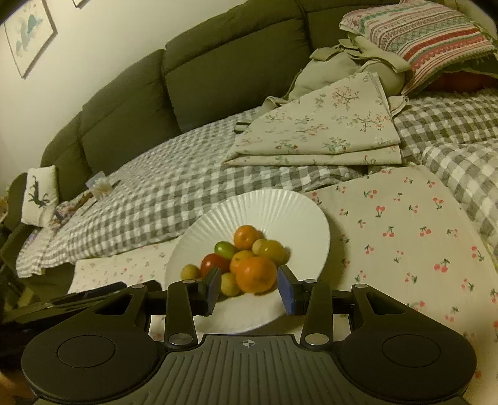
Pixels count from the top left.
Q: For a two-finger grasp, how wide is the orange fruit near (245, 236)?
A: around 0.034 m
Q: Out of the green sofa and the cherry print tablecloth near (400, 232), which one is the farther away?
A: the green sofa
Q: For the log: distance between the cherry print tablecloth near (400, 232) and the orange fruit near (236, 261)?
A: around 0.193 m
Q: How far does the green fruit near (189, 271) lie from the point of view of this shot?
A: around 0.270 m
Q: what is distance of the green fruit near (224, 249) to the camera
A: around 0.294 m
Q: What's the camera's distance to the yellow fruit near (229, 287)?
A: around 0.247 m
